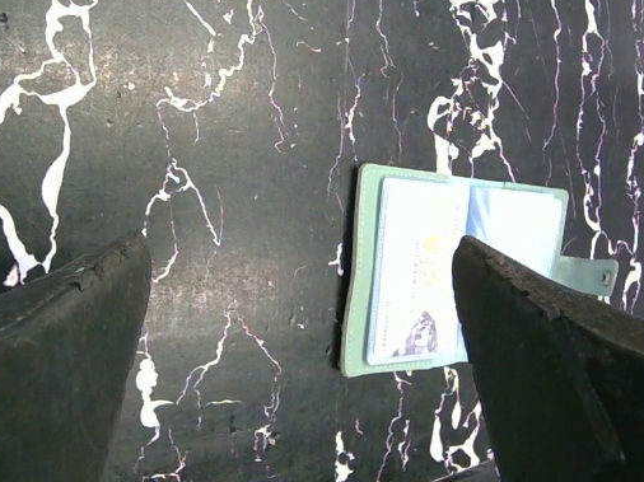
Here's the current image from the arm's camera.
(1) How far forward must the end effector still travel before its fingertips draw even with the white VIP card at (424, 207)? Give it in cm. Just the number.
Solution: 9
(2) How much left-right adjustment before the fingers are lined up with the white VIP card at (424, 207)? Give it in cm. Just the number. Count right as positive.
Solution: +6
